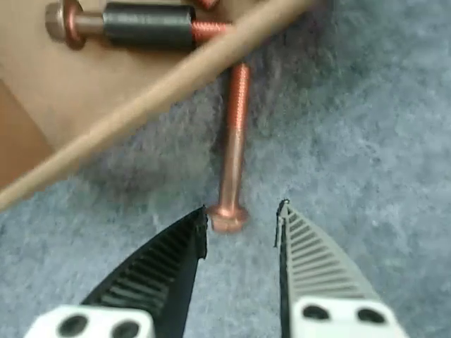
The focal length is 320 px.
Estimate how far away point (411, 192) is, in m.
0.147
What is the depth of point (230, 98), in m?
0.140
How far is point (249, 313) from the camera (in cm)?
17.1
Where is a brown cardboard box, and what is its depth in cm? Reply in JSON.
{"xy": [69, 102], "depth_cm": 14.9}
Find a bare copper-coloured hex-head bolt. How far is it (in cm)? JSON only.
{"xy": [229, 216], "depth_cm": 14.7}
